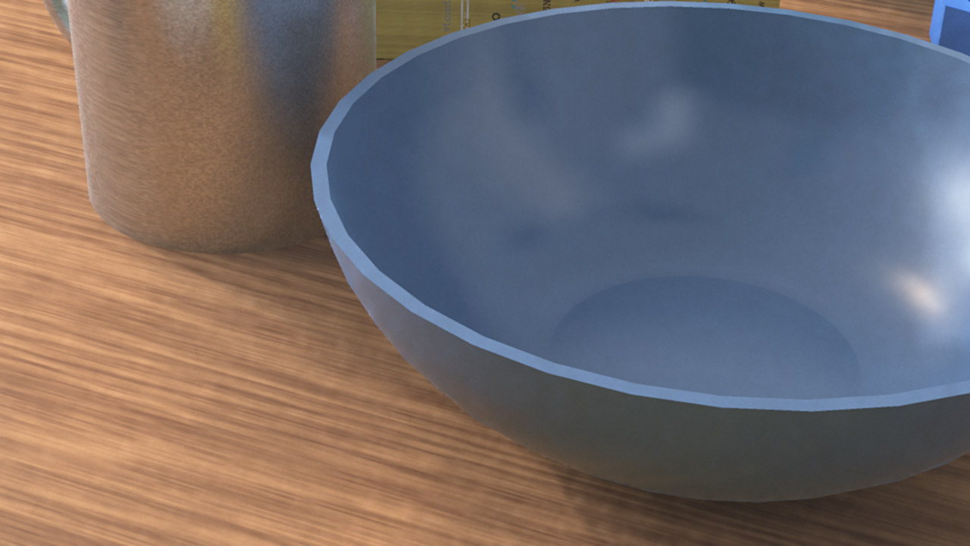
What is the direct line distance between the point at 815,393 and the bowl located at 672,240?
~0.060 metres

Estimate the real-world distance between the point at 501,99 and the point at 349,30.
~0.037 metres

How far is the point at 321,493 to the point at 773,478?
~0.088 metres

